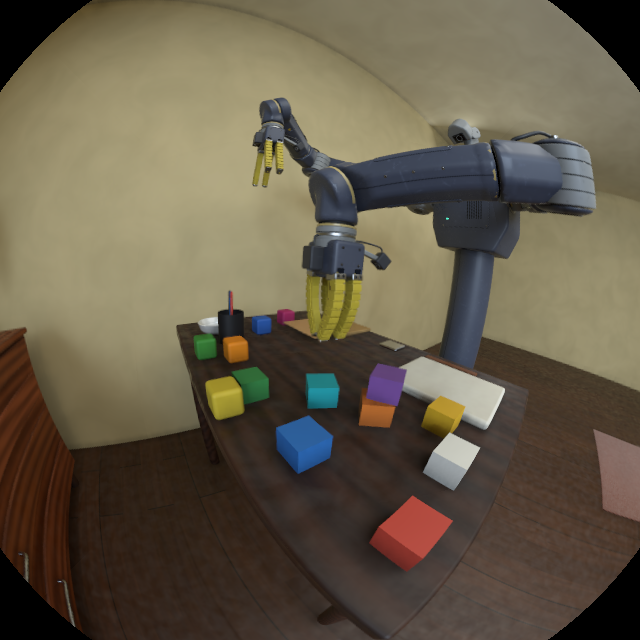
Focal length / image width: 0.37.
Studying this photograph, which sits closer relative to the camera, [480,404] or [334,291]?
[334,291]

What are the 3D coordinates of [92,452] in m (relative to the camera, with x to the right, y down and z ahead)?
(-1.263, 0.735, 0.723)

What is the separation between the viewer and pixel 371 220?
65.26 inches

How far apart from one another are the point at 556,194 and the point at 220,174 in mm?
1252

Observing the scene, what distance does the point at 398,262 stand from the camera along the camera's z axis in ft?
6.51

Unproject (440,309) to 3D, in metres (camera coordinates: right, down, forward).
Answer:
(1.570, -0.137, 2.814)

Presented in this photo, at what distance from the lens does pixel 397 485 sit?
237 millimetres

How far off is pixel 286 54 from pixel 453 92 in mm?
1558

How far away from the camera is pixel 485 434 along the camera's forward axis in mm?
313

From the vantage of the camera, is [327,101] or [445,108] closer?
[327,101]

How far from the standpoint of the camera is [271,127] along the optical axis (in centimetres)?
47.3

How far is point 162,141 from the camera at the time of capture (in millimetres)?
711

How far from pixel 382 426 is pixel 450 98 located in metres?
2.77

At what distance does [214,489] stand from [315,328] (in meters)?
0.98

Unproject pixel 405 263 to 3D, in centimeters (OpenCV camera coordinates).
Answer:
(79.3, -52.4, 205.8)

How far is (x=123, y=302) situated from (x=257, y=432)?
978mm

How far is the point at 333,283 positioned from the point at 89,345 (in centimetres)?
119.0

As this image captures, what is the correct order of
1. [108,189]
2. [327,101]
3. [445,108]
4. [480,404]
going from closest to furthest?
1. [480,404]
2. [108,189]
3. [327,101]
4. [445,108]

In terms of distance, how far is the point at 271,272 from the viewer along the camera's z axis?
1.28m

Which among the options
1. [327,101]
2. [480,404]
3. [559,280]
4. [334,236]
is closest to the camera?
[334,236]

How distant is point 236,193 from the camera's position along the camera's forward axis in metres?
1.03

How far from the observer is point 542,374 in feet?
6.48

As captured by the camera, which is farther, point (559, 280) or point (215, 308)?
point (559, 280)
